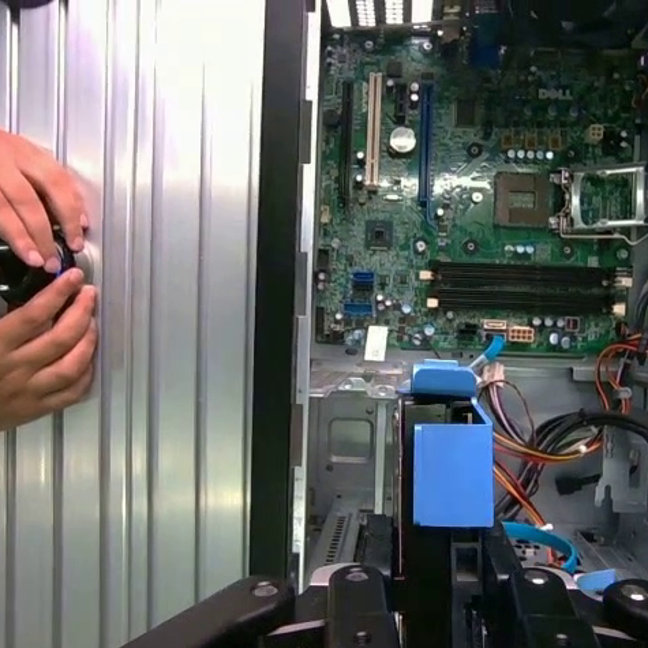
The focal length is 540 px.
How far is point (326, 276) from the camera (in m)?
0.41
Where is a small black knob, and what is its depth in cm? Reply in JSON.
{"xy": [4, 276], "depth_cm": 39.0}
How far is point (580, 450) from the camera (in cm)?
37.8
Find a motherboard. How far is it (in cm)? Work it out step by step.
Position in the image: (459, 142)
Opposite edges: (469, 349), (482, 48)
Apparent span = sqrt((482 - 469)**2 + (349 - 48)**2) = 301 px
Actual span ~ 23.1 cm
Distance from the camera = focal length * actual span / apparent span = 540 * 23.1 / 301 = 41.4 cm
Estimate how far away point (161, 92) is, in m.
0.43
